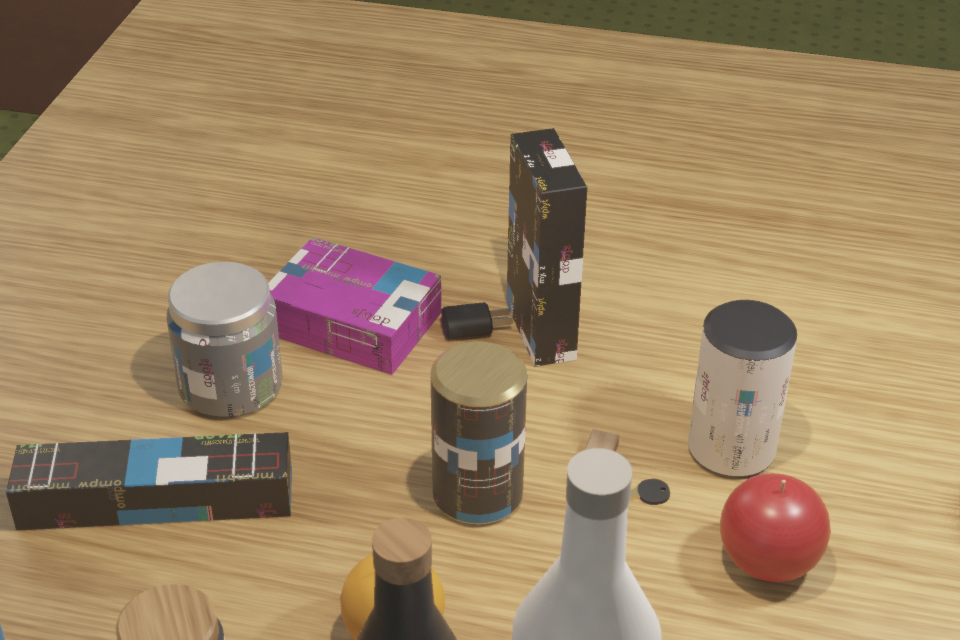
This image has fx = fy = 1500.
- Which one is more in the foreground, the charger seen at (x=471, y=320) or the can seen at (x=741, y=387)? Answer in a sentence.
- The can is closer.
- Given the spot at pixel (x=484, y=330) and the box seen at (x=150, y=481), return the one closer to the camera. Tell me briefly.
- the box seen at (x=150, y=481)
- Length of the straight line joining the box seen at (x=150, y=481) and the spot at pixel (x=484, y=330)? Tell me briefly.
- Best guess: 1.0 feet.
- Next: the spot at pixel (x=702, y=158) or the spot at pixel (x=229, y=387), which is closer to the camera? Answer in a sentence.
- The spot at pixel (x=229, y=387) is closer to the camera.
- what depth is the spot at pixel (x=852, y=11) at
Tell me briefly.
- Maybe 10.9 feet.
- Do you think the spot at pixel (x=255, y=262) or the spot at pixel (x=723, y=413) is closer to the camera? Tell me briefly.
- Closer: the spot at pixel (x=723, y=413)
